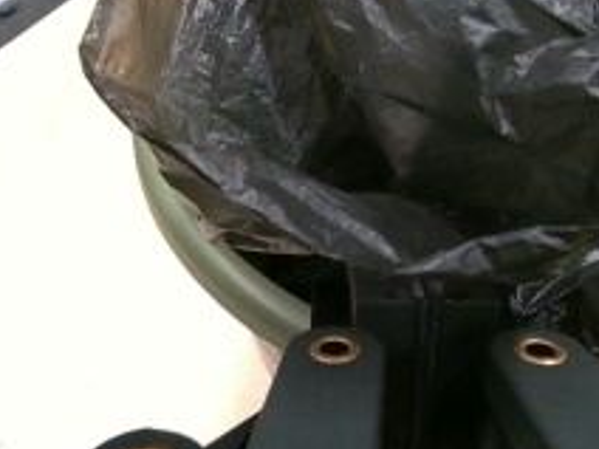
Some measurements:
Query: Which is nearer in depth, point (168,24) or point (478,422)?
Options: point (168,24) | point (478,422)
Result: point (478,422)
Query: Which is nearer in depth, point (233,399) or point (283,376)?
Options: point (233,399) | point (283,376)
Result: point (283,376)
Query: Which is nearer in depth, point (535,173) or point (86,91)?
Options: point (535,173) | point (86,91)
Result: point (535,173)
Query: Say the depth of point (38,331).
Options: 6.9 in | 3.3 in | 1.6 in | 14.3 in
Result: 14.3 in
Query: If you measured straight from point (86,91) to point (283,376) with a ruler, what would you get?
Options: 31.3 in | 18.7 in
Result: 18.7 in
